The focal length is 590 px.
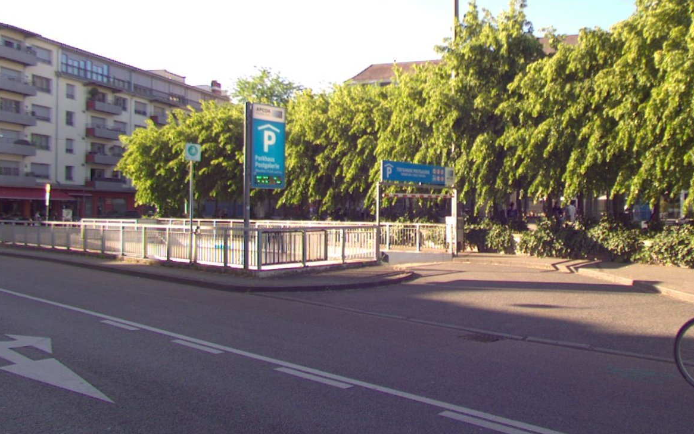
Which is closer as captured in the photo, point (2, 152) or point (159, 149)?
point (159, 149)

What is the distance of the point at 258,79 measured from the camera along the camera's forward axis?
186 feet

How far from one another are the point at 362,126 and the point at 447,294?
634 inches

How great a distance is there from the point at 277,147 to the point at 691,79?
973 centimetres

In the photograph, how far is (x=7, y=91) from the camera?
186ft

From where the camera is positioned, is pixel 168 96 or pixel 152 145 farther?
pixel 168 96

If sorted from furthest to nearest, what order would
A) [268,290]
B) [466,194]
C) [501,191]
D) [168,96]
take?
[168,96] > [466,194] > [501,191] > [268,290]

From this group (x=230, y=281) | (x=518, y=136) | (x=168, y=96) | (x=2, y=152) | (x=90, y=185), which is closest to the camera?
(x=230, y=281)

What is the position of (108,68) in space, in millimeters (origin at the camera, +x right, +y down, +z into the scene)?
(-26927, -16430, 69634)

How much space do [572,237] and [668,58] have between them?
598cm

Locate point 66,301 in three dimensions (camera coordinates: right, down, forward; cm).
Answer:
(-485, 141, 1086)

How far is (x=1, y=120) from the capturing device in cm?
5610

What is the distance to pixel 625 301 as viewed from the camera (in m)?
10.1

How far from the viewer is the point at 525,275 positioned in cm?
1410

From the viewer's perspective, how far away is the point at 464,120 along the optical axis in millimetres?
19226

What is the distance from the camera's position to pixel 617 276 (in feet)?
41.3

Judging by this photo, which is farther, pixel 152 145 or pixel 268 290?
pixel 152 145

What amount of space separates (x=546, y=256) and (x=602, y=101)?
4.83 m

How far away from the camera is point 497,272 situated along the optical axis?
51.2 ft

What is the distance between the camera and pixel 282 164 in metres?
15.0

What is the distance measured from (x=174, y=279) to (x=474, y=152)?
30.3ft

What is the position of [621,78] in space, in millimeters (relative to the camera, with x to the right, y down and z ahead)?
(6999, -3427, 14526)

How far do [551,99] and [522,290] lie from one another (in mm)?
7422
